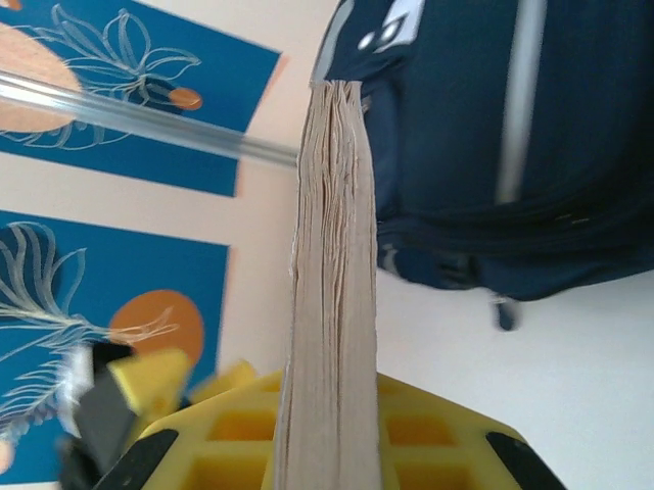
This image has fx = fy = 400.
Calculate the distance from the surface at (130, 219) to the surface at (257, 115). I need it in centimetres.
32.1 centimetres
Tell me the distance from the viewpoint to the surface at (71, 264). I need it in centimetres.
69.3 centimetres
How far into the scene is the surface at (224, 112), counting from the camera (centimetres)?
80.6 centimetres
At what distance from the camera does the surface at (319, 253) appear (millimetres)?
75 millimetres
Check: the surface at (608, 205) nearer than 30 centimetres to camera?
Yep
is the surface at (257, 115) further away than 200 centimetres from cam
Nope
